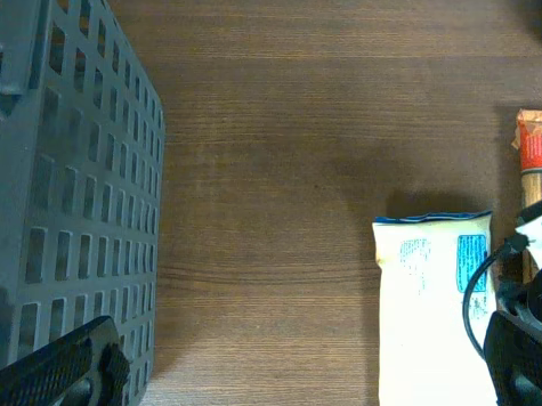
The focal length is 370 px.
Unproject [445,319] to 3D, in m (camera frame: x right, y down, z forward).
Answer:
(0.177, 0.119, 0.359)

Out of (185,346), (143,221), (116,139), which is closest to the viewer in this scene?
(116,139)

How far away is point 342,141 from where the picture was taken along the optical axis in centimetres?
43.2

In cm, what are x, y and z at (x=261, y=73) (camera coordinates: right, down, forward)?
(-1.0, -15.9, 45.7)

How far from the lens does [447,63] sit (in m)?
0.435

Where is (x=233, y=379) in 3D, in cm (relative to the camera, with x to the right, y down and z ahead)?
(-4.0, 18.8, 39.9)

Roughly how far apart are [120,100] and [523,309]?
0.370m

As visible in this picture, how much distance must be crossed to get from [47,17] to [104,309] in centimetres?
18.9

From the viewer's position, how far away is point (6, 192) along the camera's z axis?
0.584 ft

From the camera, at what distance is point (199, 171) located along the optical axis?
443 mm

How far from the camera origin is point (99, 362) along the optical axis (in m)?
0.091

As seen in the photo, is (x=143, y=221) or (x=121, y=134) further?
(x=143, y=221)

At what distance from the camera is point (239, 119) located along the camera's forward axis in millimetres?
449

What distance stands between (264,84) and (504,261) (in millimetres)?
347

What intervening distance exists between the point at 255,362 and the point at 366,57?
379 millimetres

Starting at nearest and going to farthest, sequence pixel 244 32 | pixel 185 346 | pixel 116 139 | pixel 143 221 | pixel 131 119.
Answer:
pixel 116 139, pixel 131 119, pixel 143 221, pixel 185 346, pixel 244 32

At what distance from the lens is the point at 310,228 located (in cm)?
41.8

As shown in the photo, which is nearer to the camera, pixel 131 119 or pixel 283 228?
pixel 131 119

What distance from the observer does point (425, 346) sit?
360 mm

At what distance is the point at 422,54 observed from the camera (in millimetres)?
441

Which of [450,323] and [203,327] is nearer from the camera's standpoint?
[450,323]

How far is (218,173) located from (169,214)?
0.073 m

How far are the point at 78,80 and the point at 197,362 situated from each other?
0.301 m
